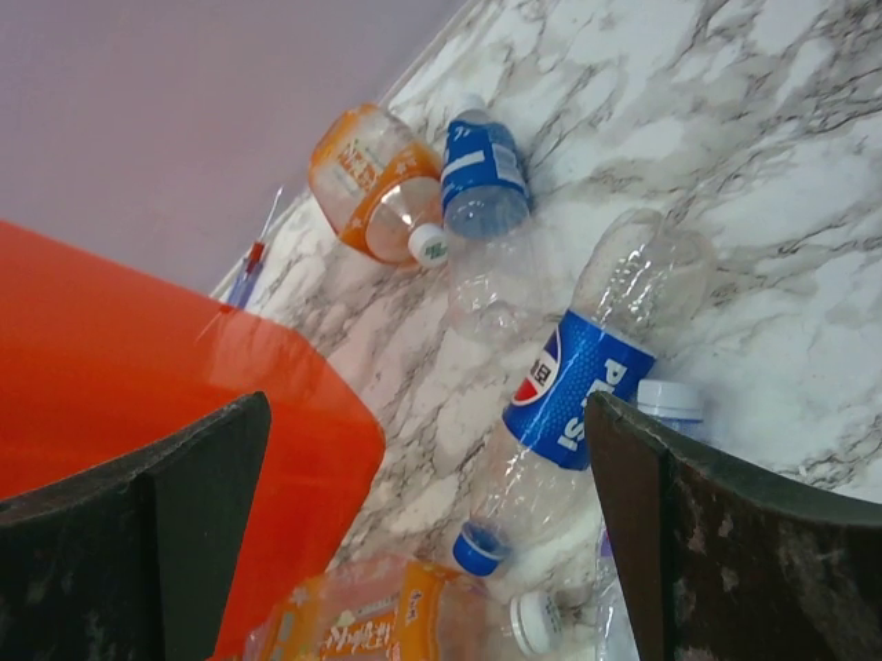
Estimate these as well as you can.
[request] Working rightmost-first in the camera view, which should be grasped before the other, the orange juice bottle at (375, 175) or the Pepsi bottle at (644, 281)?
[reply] the Pepsi bottle
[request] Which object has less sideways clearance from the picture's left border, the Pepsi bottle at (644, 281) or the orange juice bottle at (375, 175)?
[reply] the orange juice bottle
